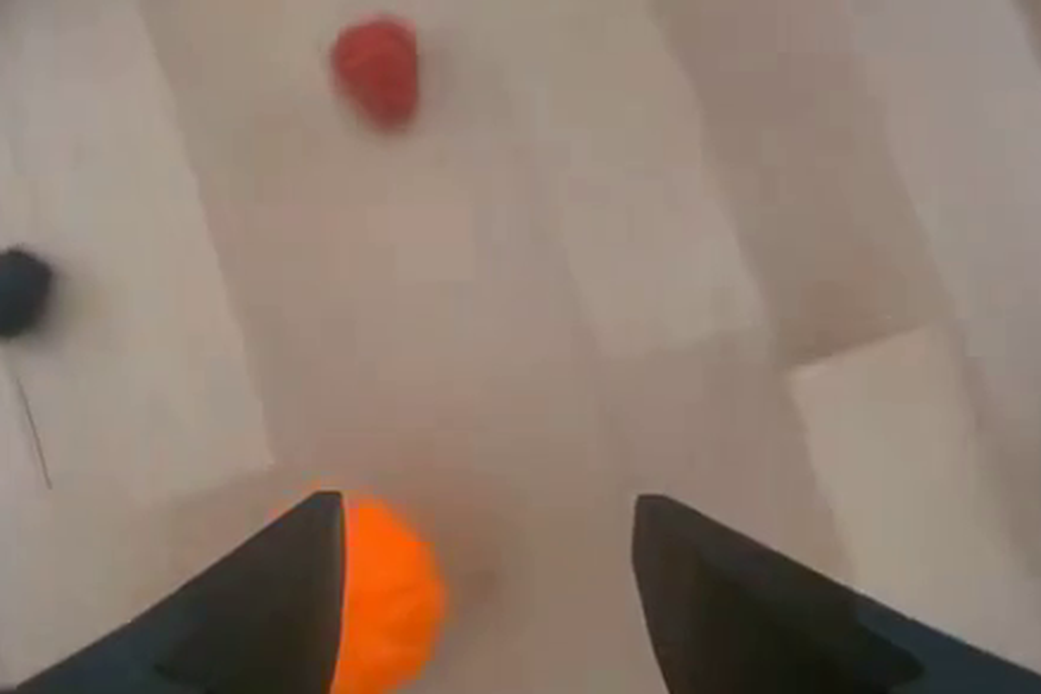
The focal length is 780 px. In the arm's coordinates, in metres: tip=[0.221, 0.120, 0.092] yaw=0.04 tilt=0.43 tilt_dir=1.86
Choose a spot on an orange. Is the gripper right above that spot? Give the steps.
Orange: pixel (383, 600)
Where the gripper would land: (512, 489)
Error right in the image ≈ -0.030 m
Error up in the image ≈ -0.024 m
Image right, in the arm's axes = (cos(yaw), sin(yaw)) = (cos(0.04), sin(0.04)) = (0.999, 0.040)
Image up, in the arm's axes = (-sin(yaw), cos(yaw)) = (-0.040, 0.999)
Move = error right * image right + error up * image up = -0.030 * (0.999, 0.040) + (-0.024) * (-0.040, 0.999) = (-0.029, -0.025) m
Goal = tip + move = (0.221, 0.120) + (-0.029, -0.025) = (0.192, 0.095) m
Length of the move = sqrt((-0.029)^2 + (-0.025)^2) = 0.038 m
Lined up (within 0.02 m)? 0.038 >= 0.02, so no
